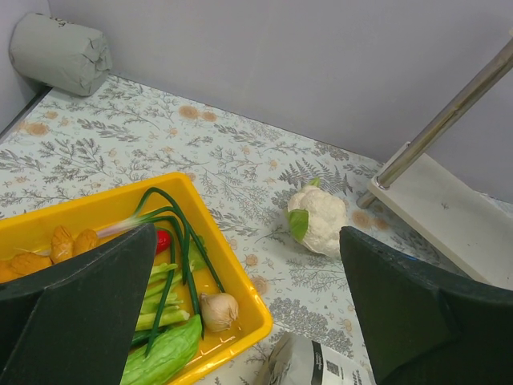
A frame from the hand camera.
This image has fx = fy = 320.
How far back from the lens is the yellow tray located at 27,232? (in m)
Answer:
0.355 meters.
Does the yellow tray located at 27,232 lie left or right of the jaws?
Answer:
Left.
